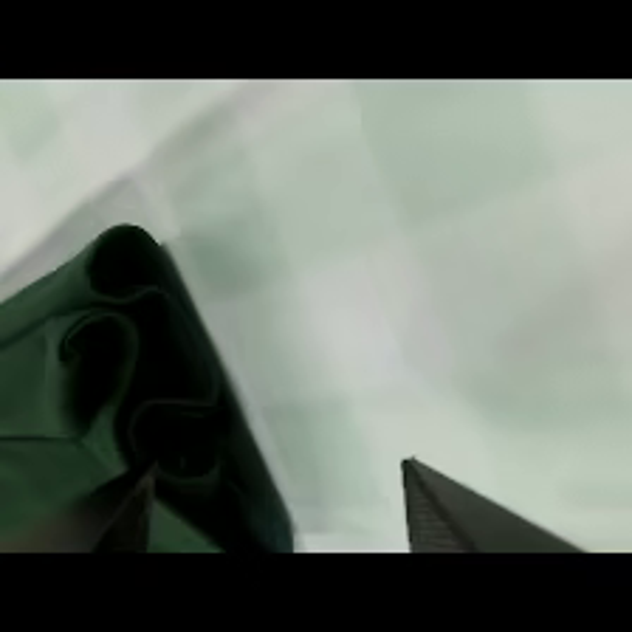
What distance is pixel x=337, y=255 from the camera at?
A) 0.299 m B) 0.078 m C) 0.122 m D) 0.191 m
D) 0.191 m
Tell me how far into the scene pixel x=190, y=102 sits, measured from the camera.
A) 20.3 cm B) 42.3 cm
A) 20.3 cm
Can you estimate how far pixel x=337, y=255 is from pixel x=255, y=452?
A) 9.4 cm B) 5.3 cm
A) 9.4 cm
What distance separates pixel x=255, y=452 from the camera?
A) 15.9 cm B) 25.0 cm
B) 25.0 cm
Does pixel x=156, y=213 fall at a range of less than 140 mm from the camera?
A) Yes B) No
B) No
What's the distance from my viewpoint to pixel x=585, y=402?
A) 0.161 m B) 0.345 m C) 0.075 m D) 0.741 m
A) 0.161 m
